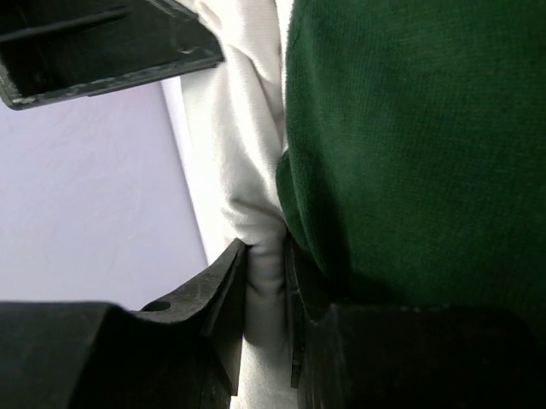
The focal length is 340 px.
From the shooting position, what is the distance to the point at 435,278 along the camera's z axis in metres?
0.064

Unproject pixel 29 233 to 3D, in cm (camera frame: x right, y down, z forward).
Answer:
(-41.8, 5.1, 55.4)

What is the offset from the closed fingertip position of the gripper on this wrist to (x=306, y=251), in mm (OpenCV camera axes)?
(14, -2, -37)

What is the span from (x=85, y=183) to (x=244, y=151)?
1.843ft

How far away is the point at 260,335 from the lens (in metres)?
0.132

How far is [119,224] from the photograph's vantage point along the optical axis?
603 mm

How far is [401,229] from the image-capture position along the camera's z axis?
69 millimetres

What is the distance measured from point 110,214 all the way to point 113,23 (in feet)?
1.774

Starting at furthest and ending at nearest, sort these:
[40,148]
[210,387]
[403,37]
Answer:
1. [40,148]
2. [210,387]
3. [403,37]

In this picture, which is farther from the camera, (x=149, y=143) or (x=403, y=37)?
(x=149, y=143)

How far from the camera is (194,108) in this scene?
0.128 meters

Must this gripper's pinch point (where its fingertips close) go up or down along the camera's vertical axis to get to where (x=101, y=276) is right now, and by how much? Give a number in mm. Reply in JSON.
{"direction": "down", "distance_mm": 114}

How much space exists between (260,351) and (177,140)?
53.3 cm

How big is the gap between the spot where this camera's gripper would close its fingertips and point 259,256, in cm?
2.1

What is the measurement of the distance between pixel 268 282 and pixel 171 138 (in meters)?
0.556

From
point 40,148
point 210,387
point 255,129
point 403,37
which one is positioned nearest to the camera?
point 403,37

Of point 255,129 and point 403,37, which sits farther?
point 255,129

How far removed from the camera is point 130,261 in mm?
614

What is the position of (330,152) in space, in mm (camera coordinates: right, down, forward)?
(13, -12, 84)

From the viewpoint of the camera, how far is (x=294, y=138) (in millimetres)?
92

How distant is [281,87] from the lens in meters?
0.112

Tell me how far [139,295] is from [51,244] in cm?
17.3

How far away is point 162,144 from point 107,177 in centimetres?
11.3

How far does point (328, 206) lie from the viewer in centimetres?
9.2

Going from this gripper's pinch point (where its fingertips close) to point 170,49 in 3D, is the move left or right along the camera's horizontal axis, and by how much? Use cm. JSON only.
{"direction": "left", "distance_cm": 3.4}

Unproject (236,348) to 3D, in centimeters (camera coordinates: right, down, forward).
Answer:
(-1.5, 5.0, 11.5)

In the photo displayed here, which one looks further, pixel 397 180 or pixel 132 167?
pixel 132 167
